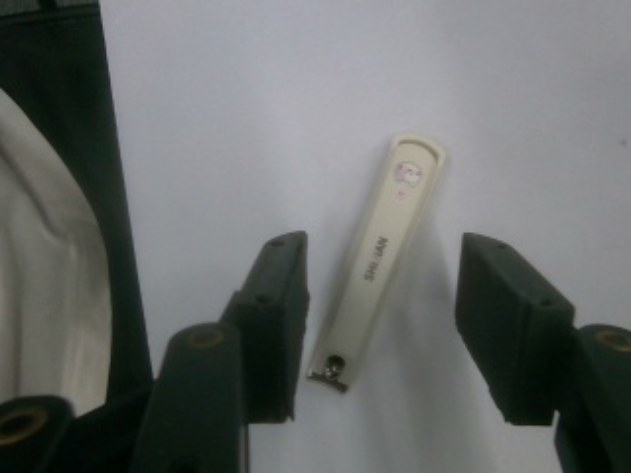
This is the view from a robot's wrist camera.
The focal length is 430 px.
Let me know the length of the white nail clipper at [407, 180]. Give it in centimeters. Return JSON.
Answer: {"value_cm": 7.3}
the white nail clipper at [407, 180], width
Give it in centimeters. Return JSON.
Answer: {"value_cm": 1.3}
